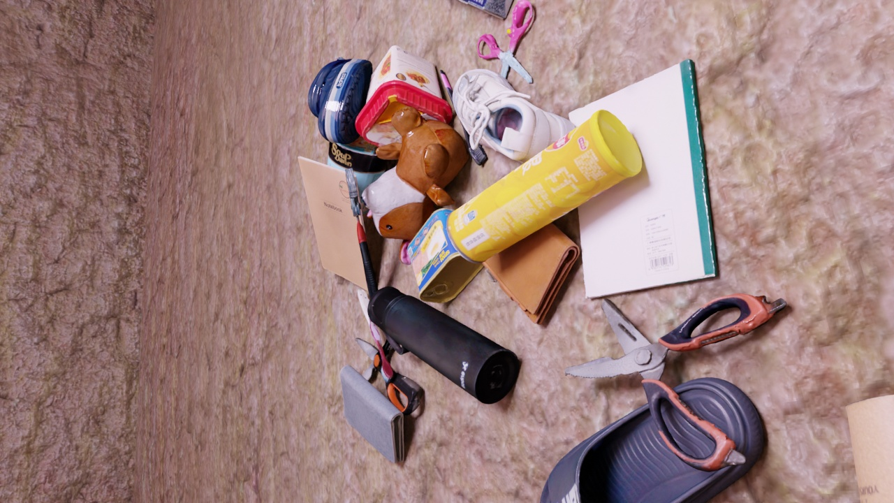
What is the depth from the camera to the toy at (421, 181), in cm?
89.0
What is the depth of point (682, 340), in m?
0.553
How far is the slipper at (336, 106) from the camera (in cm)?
100.4
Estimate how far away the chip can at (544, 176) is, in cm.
67.1
